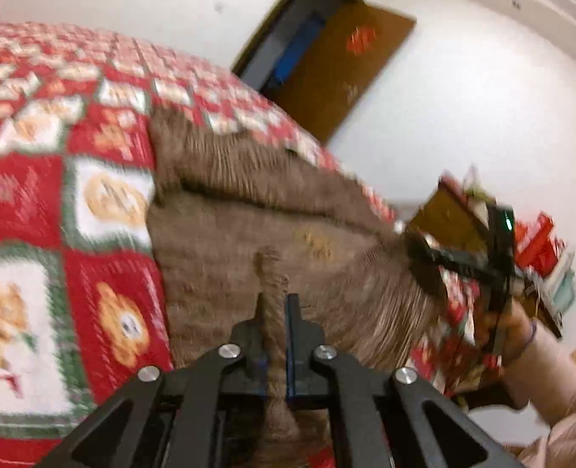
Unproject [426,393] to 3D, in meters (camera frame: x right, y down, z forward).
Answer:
(0.041, 0.046, 0.057)

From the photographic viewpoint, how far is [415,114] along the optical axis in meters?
1.789

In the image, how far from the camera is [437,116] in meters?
1.652

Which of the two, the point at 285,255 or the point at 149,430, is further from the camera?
the point at 285,255

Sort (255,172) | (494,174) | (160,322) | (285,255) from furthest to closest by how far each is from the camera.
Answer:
(494,174)
(255,172)
(285,255)
(160,322)

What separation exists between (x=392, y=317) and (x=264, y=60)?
439.0cm

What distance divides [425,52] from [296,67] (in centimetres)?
142.3

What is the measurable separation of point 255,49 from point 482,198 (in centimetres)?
373.1

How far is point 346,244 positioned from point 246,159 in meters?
0.165

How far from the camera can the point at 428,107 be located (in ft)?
5.587

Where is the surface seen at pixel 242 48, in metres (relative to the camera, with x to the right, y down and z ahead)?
(-0.393, -1.671, 1.885)

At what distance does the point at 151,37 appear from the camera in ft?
4.430

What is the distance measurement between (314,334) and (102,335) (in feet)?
0.310

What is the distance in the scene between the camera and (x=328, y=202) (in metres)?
0.373

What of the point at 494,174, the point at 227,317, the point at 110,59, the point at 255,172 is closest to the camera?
the point at 227,317

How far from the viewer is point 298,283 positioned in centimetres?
20.0

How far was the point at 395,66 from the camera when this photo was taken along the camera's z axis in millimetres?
1873

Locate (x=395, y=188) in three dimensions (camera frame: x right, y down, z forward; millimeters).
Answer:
(860, -361, 1942)

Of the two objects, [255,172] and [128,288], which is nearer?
[128,288]

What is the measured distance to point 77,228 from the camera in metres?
0.114

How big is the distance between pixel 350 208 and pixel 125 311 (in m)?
0.356

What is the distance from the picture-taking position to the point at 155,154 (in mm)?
213

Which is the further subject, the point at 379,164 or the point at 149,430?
the point at 379,164
